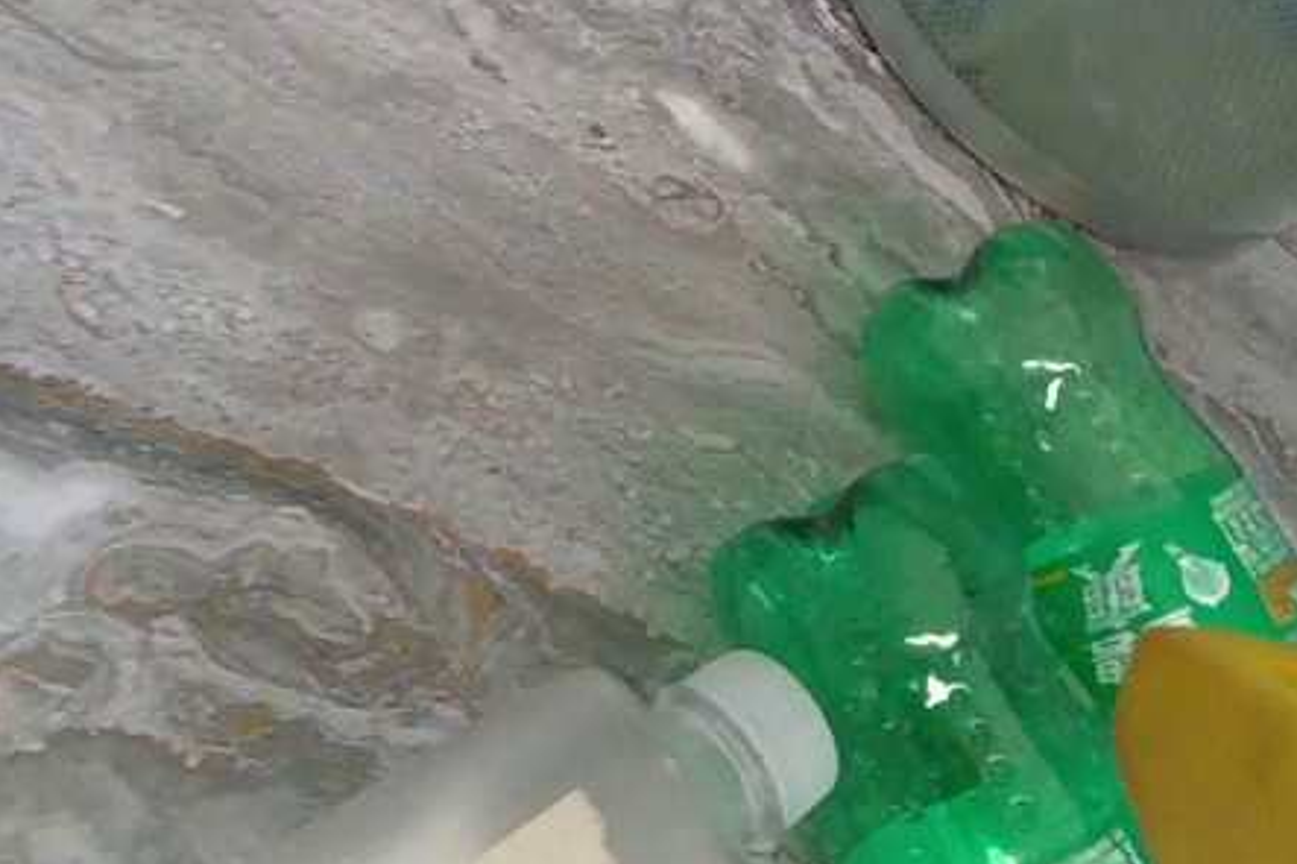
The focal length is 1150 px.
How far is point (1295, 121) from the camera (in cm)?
29.7
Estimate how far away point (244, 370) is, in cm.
24.0
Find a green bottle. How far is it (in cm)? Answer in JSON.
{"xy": [979, 830], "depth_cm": 19.4}
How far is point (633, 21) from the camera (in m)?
0.325
